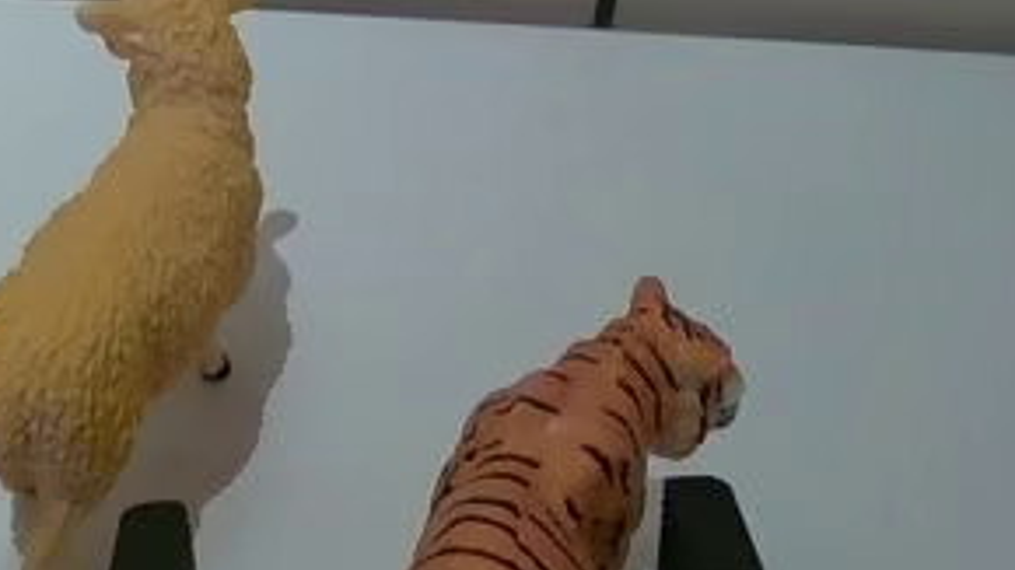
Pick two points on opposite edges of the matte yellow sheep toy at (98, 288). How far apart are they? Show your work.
Physical size: about 2.8 cm
Edge pixels: (22, 259), (217, 335)
Apparent size = sqrt((217 - 22)^2 + (335 - 259)^2) = 209 px
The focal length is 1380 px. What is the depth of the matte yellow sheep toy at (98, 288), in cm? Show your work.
Distance = focal length * physical size / apparent size = 1380 * 2.8 / 209 = 18.5 cm
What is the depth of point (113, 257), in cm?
18.0
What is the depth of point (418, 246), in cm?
26.3
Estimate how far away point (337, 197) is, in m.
0.271
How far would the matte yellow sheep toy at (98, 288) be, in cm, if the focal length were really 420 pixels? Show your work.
Distance = focal length * physical size / apparent size = 420 * 2.8 / 209 = 5.6 cm
